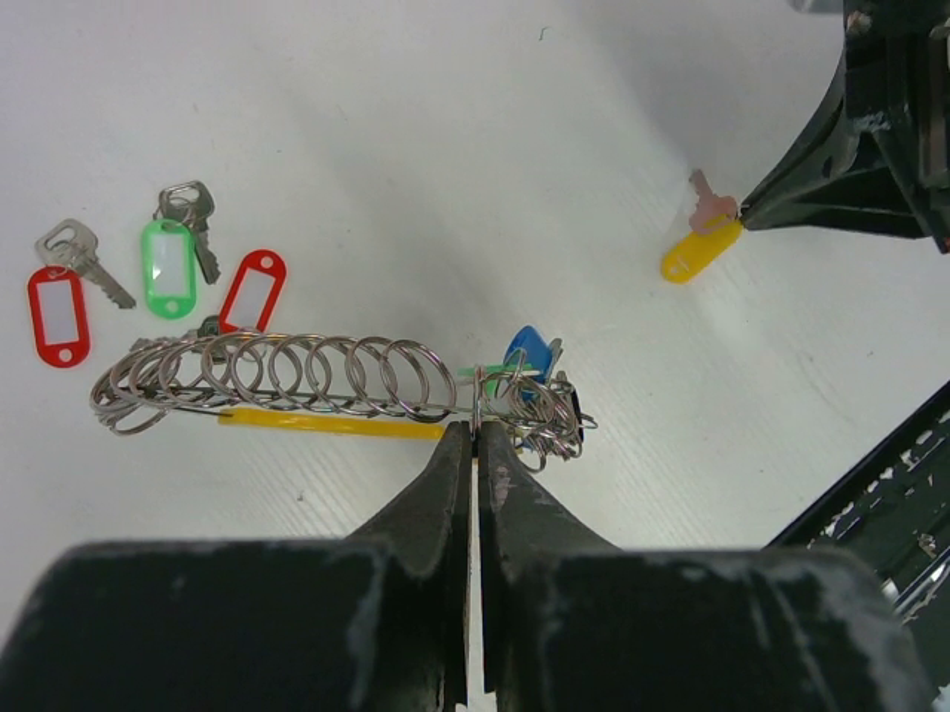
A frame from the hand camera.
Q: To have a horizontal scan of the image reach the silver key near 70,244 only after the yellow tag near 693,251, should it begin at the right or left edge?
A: Right
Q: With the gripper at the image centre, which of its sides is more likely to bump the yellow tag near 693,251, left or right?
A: Right
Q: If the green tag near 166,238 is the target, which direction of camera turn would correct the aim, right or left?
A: Left
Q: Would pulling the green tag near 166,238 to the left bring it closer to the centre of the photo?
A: No
